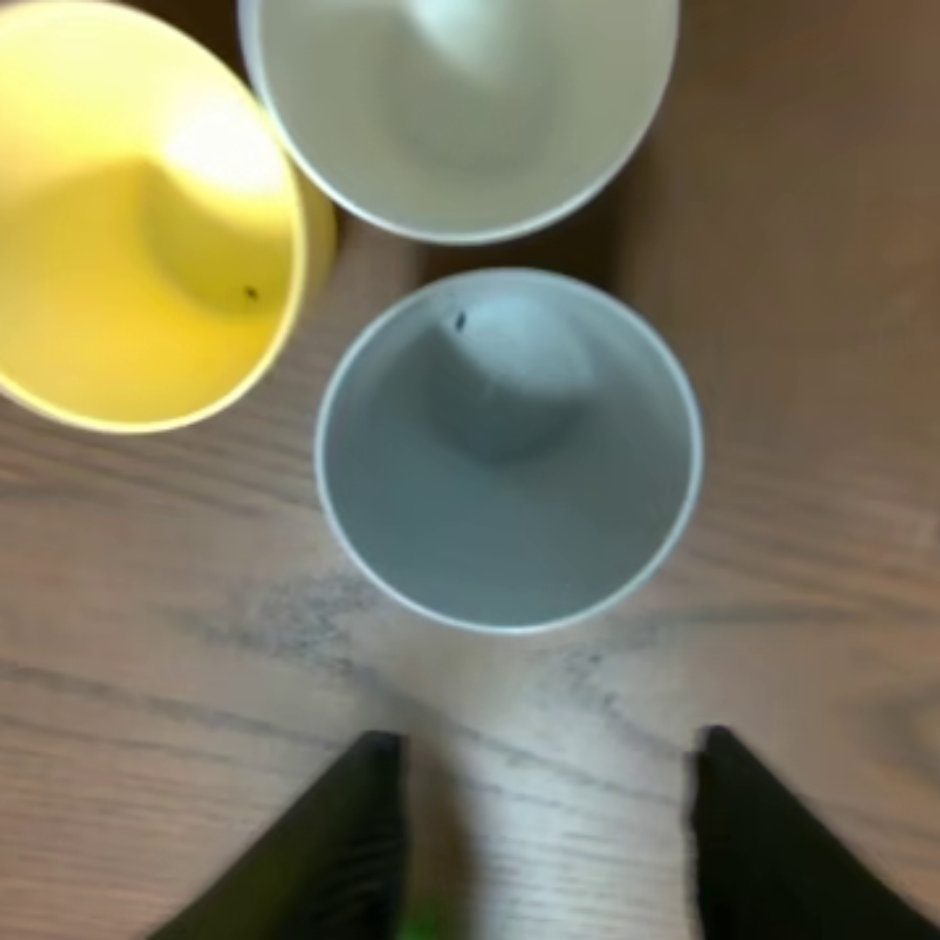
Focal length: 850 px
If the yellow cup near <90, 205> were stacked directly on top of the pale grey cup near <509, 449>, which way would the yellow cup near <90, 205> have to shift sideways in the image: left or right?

Right

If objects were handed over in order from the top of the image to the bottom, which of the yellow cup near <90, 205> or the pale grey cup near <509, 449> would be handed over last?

The pale grey cup

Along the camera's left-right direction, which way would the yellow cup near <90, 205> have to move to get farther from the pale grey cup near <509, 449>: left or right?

Left

